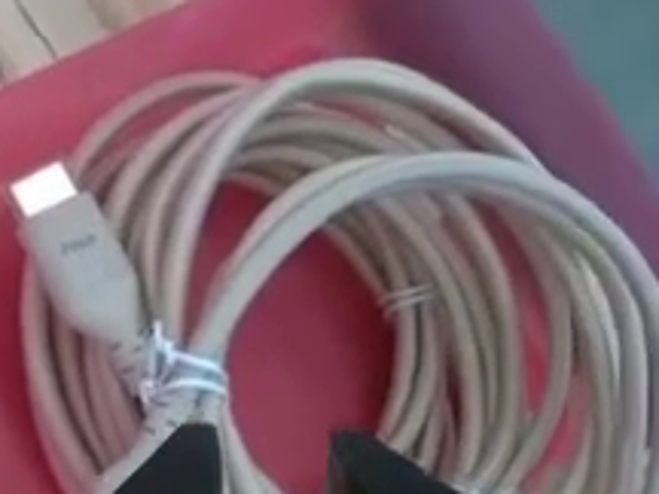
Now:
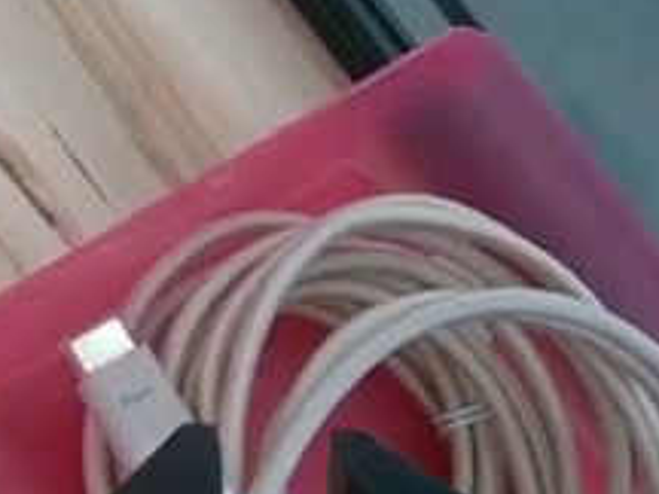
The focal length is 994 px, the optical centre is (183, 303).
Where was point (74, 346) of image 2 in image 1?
[15, 188]
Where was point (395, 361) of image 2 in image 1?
[340, 232]
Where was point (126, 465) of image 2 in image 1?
[64, 319]
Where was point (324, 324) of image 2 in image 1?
[270, 191]
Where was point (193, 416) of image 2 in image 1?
[135, 265]
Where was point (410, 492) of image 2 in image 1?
on the gripper
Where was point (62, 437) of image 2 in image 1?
out of view
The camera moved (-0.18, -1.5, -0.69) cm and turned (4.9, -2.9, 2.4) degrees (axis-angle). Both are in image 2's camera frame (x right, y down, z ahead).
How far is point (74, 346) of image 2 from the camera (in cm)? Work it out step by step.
Match in image 1: (15, 188)
Lens distortion: small
With the camera's turn undone = (15, 188) rotated by (-4.9, 2.9, -2.4) degrees = (64, 280)
Shift in y = 280 - 346 = -66 px
Pixels from centre = 280 - 303 = -23 px
Depth = (focal length × move down - pixels from centre × move ahead) / shift = (994 × (-1.5) - (-23) × (-0.69)) / (-66) = (-1491 - 15.87) / (-66) = -1506.87 / (-66) = 22.8 cm
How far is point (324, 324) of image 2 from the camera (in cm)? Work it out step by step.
Match in image 1: (270, 191)
Lens distortion: small
With the camera's turn undone = (270, 191) rotated by (-4.9, 2.9, -2.4) degrees = (317, 271)
Shift in y = 271 - 324 = -53 px
Pixels from centre = 271 - 303 = -32 px
Depth = (focal length × move down - pixels from centre × move ahead) / shift = (994 × (-1.5) - (-32) × (-0.69)) / (-53) = (-1491 - 22.08) / (-53) = -1513.08 / (-53) = 28.5 cm
